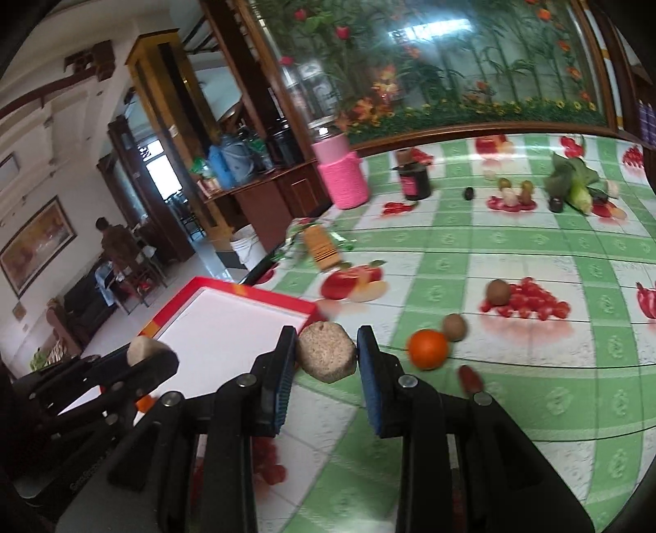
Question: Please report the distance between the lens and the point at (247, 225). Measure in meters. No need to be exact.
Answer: The camera is 2.1 metres from the point at (247, 225).

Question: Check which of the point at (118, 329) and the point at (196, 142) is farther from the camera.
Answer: The point at (118, 329) is more distant.

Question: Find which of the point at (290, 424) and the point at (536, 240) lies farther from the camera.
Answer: Farther: the point at (536, 240)

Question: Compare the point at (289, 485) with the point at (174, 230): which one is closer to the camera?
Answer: The point at (289, 485) is closer to the camera.

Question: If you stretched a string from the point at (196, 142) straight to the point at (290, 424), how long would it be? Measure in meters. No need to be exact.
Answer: 2.2 metres

